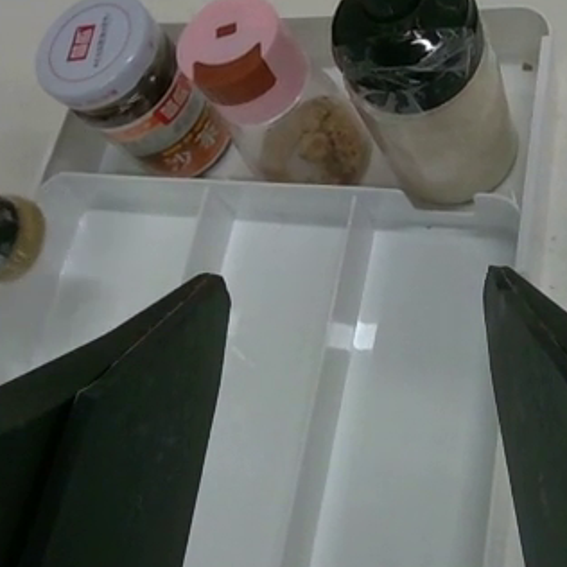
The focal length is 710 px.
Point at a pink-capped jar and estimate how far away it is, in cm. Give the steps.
Pixel: (296, 130)
Opposite edges: (232, 130), (318, 68)
Apparent span = sqrt((318 - 232)^2 + (130 - 68)^2) = 106 px
Physical span ≈ 4.7 cm
Depth = focal length * physical span / apparent span = 710 * 4.7 / 106 = 31.5 cm
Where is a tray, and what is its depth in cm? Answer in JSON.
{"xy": [357, 497], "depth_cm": 30.3}
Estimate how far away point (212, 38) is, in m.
0.29
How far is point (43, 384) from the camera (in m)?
0.09
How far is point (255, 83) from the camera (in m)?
0.29
